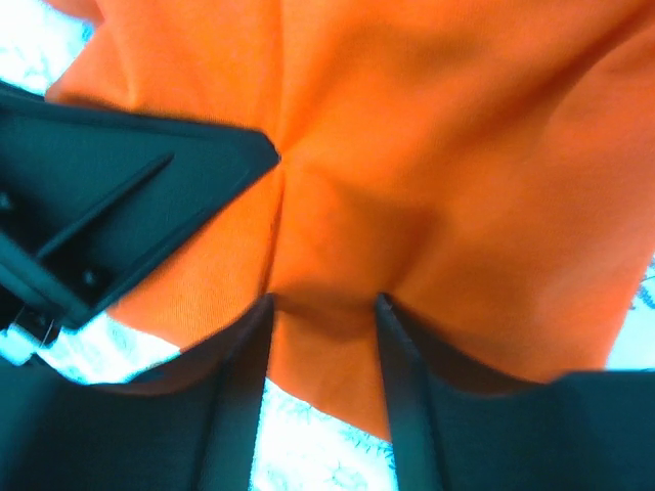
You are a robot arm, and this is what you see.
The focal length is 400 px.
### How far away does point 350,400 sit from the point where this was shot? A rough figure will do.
It's about 16 centimeters away.

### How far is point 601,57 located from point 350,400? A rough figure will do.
Best guess: 13 centimeters.

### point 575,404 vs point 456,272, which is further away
Point 456,272, by depth.

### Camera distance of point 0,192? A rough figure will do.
It's about 11 centimeters away.

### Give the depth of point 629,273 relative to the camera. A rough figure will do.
That's 10 centimeters.

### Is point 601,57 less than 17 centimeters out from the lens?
yep

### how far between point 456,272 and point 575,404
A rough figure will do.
Close to 9 centimeters.

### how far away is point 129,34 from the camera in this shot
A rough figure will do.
Approximately 13 centimeters.

